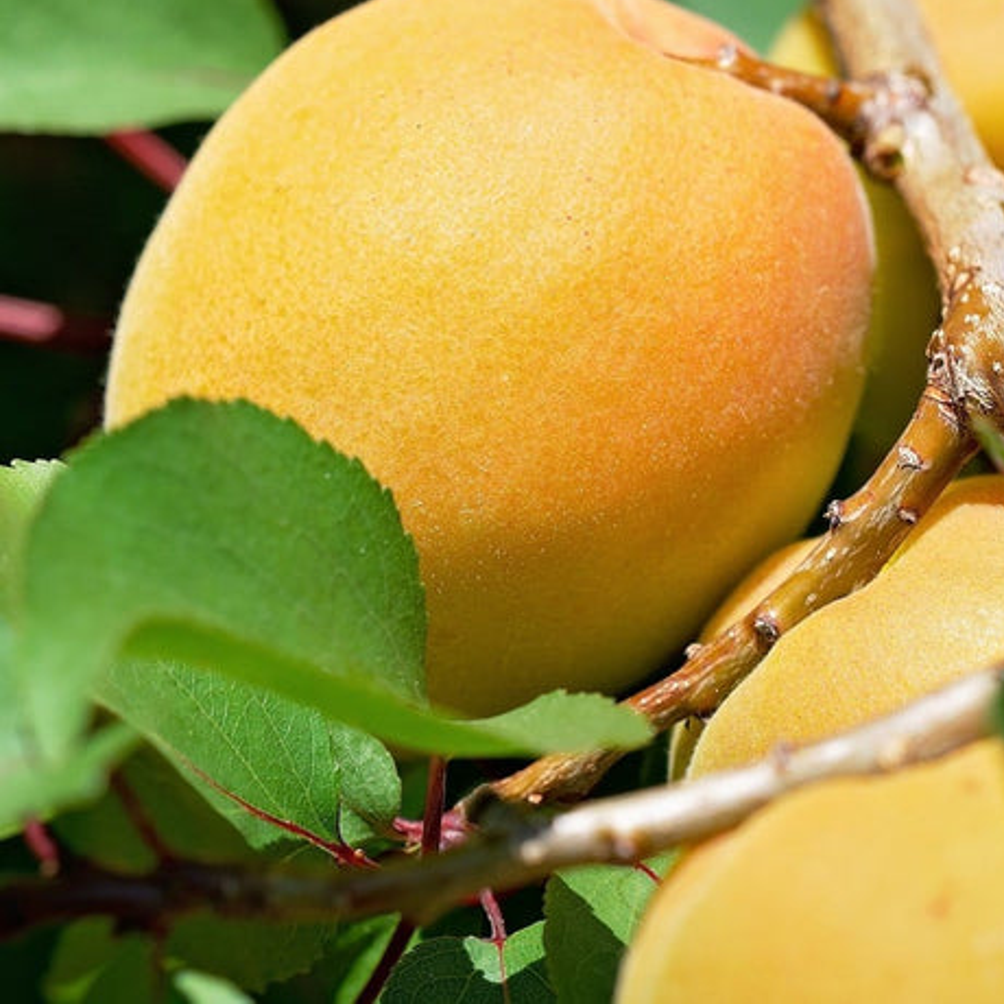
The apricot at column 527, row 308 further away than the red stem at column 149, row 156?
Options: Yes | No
No
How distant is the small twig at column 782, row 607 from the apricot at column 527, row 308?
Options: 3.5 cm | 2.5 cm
2.5 cm
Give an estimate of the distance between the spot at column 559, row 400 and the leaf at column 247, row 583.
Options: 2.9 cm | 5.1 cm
2.9 cm
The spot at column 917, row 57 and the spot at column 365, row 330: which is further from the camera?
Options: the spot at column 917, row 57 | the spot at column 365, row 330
the spot at column 917, row 57
